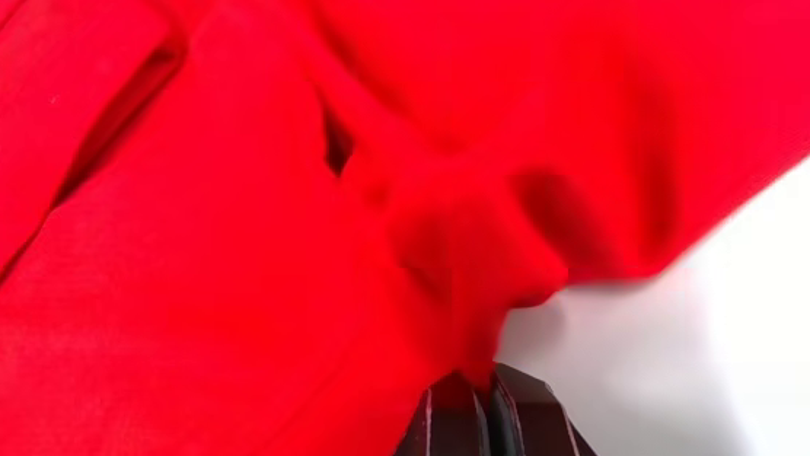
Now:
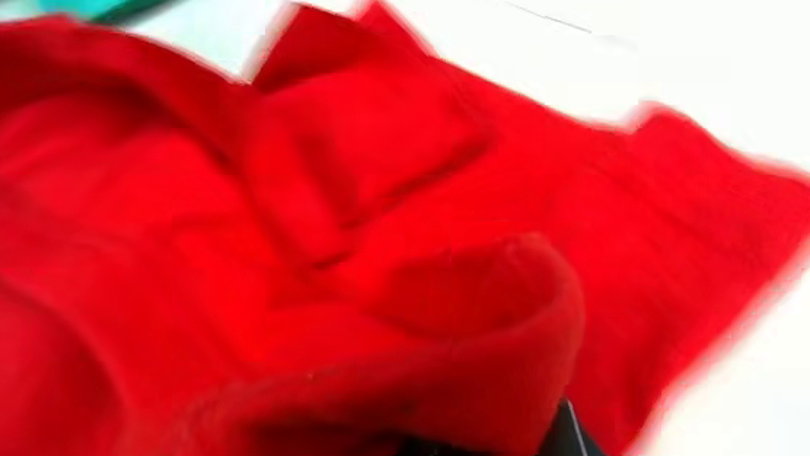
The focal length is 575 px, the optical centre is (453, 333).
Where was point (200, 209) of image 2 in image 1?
out of view
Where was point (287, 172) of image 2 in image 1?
out of view
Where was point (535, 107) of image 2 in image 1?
out of view
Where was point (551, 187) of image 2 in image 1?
out of view
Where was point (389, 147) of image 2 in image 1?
out of view
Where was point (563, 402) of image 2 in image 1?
on the gripper
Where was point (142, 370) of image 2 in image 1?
out of view
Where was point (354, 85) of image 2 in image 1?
out of view
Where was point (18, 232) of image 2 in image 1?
out of view
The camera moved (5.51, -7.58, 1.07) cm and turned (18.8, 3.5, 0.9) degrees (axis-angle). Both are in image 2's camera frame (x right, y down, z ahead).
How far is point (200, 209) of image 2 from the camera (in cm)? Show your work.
In image 1: out of view, so can't triangulate
Depth by eye ~ 15.5 cm
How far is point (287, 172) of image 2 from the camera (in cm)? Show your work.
In image 1: out of view, so can't triangulate
Depth by eye ~ 15.9 cm
